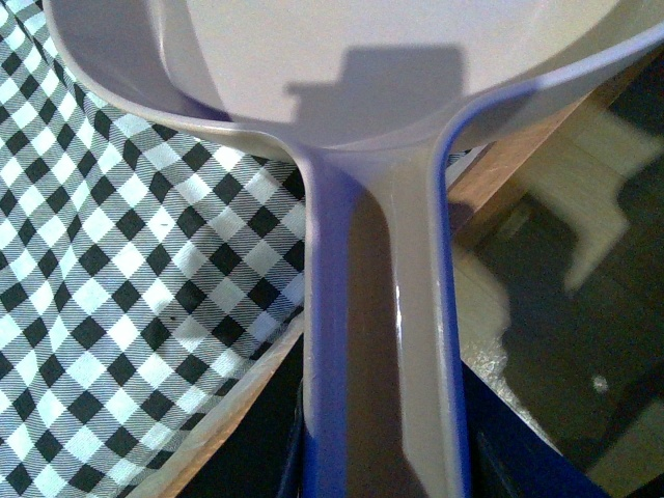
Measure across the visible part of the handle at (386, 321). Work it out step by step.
Real size ≈ 2.7 cm
Edges: (306, 323), (454, 321)
Size in pixels = √((454 − 306)² + (323 − 321)²) = 148 px
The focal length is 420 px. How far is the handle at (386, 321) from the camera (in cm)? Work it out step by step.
Distance = focal length × real size / size in pixels = 420 × 2.7 / 148 = 7.7 cm
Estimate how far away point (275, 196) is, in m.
0.162
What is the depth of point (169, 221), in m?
0.163
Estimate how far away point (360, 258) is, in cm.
9.3
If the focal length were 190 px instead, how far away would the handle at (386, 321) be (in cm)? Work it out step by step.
Distance = focal length × real size / size in pixels = 190 × 2.7 / 148 = 3.5 cm
